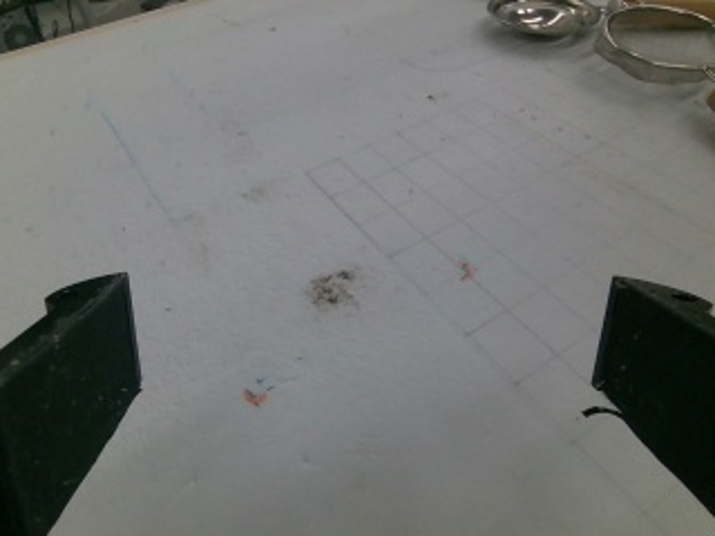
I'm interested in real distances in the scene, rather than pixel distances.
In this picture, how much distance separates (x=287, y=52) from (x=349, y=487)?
0.970 feet

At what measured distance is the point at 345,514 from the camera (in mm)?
140

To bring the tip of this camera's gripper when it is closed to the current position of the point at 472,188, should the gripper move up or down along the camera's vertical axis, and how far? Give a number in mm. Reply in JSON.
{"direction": "up", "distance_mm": 44}

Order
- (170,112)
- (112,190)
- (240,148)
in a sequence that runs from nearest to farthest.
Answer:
1. (112,190)
2. (240,148)
3. (170,112)

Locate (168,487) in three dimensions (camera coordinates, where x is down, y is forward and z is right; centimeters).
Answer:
(6.8, 14.4, -5.8)

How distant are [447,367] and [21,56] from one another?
392 mm

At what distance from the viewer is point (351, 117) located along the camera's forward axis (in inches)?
11.00

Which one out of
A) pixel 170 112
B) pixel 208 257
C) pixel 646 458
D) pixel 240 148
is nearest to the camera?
pixel 646 458

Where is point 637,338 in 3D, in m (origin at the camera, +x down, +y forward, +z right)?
(0.013, 0.092, 0.051)

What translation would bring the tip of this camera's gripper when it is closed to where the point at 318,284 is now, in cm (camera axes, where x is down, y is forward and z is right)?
(0.1, 8.4, -1.7)

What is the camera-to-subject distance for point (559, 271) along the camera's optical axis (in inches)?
7.94

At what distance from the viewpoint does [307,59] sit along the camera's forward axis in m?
0.330

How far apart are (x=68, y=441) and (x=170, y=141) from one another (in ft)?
0.764

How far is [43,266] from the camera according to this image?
20.4cm

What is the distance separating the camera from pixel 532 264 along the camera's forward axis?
0.204 meters

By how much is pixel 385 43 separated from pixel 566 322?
244 mm

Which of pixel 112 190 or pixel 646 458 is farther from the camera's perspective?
pixel 112 190

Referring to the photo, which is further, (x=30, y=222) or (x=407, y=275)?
(x=30, y=222)

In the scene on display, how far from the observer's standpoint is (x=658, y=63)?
271 millimetres

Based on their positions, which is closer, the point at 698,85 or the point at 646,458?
the point at 646,458

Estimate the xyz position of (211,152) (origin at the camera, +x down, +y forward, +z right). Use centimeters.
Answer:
(-6.3, 25.8, -8.0)

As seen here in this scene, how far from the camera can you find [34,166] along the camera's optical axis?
0.254m

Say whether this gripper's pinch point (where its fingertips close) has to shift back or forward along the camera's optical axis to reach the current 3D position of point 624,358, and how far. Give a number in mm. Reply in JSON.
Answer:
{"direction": "back", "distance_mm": 17}

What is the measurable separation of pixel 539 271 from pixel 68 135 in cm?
26.8

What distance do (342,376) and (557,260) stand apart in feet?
0.337

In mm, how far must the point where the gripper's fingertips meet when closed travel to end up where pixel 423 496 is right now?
71

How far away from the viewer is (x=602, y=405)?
164mm
